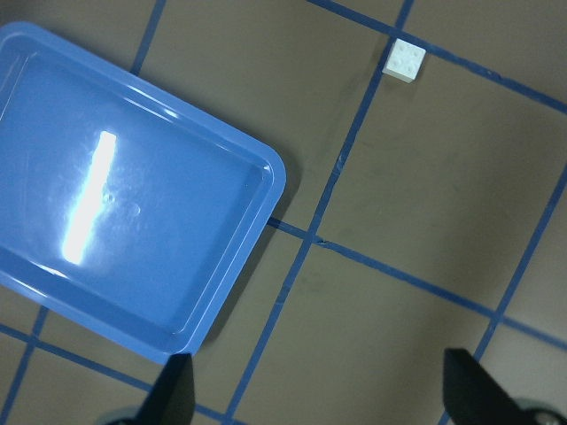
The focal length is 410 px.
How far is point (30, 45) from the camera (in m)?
0.428
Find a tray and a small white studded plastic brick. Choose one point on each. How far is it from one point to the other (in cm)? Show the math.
Tray: at (138, 203), depth ≈ 46.1 cm
Small white studded plastic brick: at (406, 57), depth ≈ 42.3 cm
Difference across the image ≈ 32.4 cm
Depth difference = 46.1 − 42.3 = 3.8 cm
Straight-line distance = √(difference across the image² + depth difference²) = √(32.4² + 3.8²) = 32.6 cm
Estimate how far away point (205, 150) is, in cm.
45.4
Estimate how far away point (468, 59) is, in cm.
44.3
